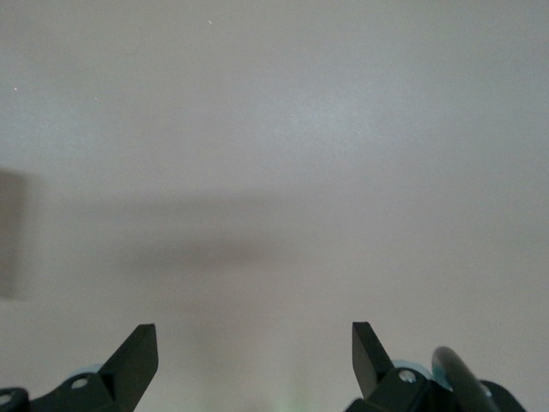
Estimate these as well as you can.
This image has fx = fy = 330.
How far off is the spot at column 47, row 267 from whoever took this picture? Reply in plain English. Judging by eye, the spot at column 47, row 267 is 64.1 centimeters from the camera.
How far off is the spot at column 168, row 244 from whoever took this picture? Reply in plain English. Judging by eye, the spot at column 168, row 244 is 63.0 centimeters from the camera.
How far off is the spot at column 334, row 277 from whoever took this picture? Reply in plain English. Judging by eye, the spot at column 334, row 277 is 63.5 centimeters from the camera.
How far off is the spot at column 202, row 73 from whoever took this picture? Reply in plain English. Judging by eye, the spot at column 202, row 73 is 58.1 centimeters from the camera.
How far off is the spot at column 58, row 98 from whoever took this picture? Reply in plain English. Judging by eye, the spot at column 58, row 98 is 59.1 centimeters from the camera.
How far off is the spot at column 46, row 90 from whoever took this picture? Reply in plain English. Judging by eye, the spot at column 46, row 90 is 59.0 centimeters from the camera.
